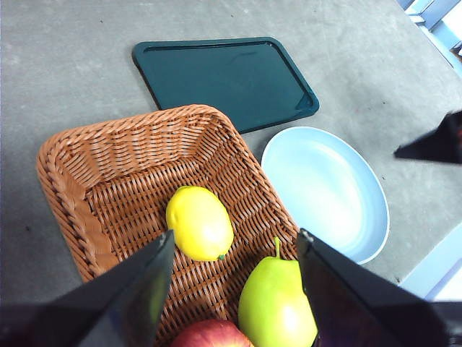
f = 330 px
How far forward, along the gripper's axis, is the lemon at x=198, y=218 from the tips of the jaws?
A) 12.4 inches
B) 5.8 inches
B)
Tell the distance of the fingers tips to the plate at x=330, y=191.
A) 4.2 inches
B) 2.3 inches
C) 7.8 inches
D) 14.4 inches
D)
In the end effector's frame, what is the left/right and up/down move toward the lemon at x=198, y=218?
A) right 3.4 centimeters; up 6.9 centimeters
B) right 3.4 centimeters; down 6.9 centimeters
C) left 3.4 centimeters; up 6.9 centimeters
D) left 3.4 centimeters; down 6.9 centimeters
D)
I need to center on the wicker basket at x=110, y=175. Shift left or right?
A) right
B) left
B)
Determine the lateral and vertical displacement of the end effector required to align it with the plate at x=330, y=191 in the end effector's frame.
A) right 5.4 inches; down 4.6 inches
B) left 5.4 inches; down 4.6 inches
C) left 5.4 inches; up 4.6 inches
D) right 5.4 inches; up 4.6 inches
A)
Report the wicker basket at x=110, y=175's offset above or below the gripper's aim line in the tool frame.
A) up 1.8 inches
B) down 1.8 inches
B)
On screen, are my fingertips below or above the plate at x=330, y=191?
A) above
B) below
B)
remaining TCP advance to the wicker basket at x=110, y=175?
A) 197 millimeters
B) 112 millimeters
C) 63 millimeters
A)
